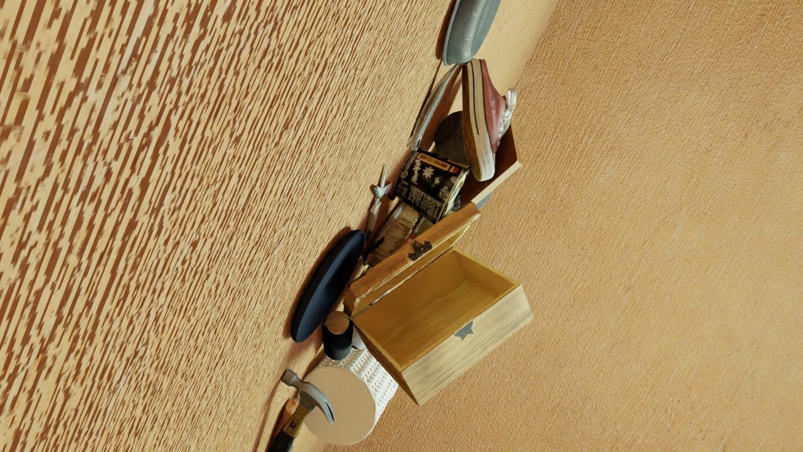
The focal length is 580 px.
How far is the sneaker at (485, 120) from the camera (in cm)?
110.9
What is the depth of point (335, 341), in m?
1.123
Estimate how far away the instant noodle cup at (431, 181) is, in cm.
110.4
